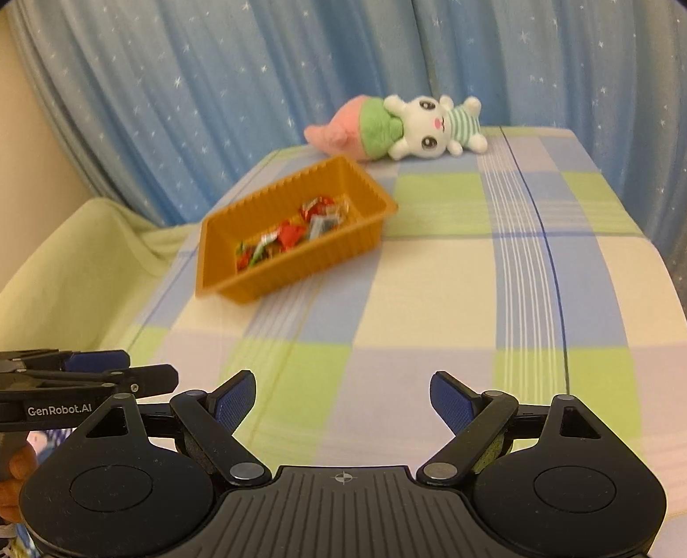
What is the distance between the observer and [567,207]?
39.6 centimetres

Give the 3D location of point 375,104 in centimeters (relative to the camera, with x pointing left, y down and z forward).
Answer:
(-6.2, -34.1, 58.0)

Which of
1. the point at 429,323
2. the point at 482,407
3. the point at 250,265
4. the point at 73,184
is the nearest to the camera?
the point at 482,407

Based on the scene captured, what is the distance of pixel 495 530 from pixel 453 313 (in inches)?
12.39

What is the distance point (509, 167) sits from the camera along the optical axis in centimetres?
50.9

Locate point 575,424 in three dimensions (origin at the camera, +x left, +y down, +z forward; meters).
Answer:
(-0.064, 0.039, 0.068)

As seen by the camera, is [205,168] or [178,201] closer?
[205,168]

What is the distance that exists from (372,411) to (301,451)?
76 millimetres

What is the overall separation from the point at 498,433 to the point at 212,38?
3.432 ft

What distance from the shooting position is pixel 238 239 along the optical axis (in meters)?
0.557

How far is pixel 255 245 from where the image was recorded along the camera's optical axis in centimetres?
51.5

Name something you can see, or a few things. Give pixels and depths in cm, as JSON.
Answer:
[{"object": "blue curtain", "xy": [211, 80], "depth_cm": 81.3}]

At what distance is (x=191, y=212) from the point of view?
1.276 m

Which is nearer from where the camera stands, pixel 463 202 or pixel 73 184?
pixel 463 202

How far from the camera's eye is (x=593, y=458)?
4.9 cm

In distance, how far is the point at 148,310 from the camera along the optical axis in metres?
0.514

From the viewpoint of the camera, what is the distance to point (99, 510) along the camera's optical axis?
0.034 metres

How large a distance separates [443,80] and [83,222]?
139.8cm
